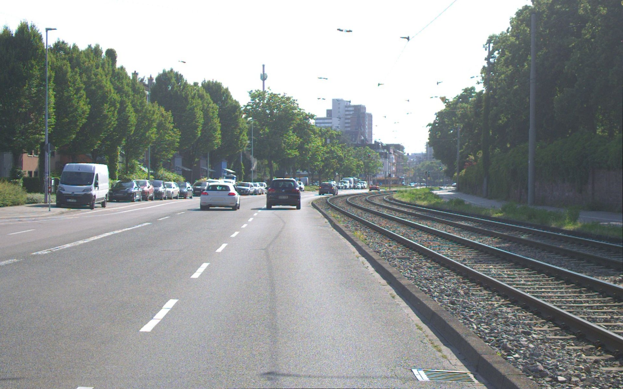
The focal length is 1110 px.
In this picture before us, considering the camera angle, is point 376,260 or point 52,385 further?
point 376,260

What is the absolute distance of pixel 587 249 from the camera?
26.7 metres

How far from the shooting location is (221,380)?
8378 millimetres

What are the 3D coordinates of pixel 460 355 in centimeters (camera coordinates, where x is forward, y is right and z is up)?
(1011, 138, -149)

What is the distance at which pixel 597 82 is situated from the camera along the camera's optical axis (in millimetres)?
65222

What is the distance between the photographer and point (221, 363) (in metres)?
9.28

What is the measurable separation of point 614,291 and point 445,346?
19.2ft

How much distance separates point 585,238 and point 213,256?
11.5 meters

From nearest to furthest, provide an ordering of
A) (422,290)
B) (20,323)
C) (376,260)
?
1. (20,323)
2. (422,290)
3. (376,260)

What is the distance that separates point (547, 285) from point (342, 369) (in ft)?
29.5

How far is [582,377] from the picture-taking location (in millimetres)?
8633

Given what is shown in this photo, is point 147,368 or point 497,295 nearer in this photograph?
point 147,368

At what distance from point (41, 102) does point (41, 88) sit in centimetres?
83

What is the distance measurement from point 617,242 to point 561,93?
36236 mm

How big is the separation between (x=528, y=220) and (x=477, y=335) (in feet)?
98.6

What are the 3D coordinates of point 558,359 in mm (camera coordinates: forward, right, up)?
(9296, 2083, -1403)

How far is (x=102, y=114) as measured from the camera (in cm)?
7839

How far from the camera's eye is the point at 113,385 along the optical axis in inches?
323

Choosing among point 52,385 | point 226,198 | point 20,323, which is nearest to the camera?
point 52,385

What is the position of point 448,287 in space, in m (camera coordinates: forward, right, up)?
(15.83, 1.99, -1.37)

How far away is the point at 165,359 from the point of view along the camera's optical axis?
31.0ft

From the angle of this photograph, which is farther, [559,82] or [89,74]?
[89,74]

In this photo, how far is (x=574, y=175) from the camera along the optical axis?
5366 centimetres
